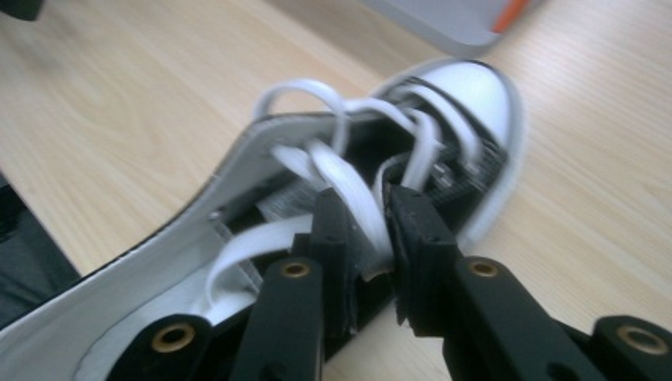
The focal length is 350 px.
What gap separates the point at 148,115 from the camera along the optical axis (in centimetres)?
22.1

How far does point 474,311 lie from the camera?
6.0cm

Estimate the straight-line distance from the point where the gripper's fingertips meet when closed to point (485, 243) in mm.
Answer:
108

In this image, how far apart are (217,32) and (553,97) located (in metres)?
0.25

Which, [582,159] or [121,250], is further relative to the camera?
[582,159]

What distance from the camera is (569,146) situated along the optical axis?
22.3cm

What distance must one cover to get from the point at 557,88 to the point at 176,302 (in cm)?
28.2

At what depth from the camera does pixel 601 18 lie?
0.29 m

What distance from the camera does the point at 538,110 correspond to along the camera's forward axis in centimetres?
23.7

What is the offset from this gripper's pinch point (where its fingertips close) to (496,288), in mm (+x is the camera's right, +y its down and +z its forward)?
(21, 10, -48)

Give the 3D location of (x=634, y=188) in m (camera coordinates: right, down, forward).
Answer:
(0.184, -0.002, 0.209)

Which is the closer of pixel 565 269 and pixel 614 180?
pixel 565 269

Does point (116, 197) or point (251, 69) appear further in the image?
point (251, 69)

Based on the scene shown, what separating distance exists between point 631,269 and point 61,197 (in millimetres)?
315

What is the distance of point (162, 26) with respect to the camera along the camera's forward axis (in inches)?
10.33

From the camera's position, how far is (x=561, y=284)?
179 mm

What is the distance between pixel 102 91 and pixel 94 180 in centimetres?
7.1

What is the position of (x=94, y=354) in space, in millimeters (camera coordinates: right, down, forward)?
(-98, 66, 139)

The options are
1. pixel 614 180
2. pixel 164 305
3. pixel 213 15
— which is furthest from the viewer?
pixel 213 15

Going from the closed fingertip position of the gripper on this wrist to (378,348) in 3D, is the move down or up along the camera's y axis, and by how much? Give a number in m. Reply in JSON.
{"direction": "down", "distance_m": 0.065}

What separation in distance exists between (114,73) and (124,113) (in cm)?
3.9

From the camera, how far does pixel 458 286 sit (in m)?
0.07

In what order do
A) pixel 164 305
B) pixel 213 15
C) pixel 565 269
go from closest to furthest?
pixel 164 305 < pixel 565 269 < pixel 213 15

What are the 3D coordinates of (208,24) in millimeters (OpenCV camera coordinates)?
(-98, -130, 266)

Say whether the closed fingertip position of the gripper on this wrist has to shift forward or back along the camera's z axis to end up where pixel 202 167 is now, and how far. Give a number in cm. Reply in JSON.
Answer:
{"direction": "forward", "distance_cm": 9.2}

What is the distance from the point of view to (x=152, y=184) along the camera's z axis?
0.20 meters

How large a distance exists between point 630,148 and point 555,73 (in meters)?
0.07
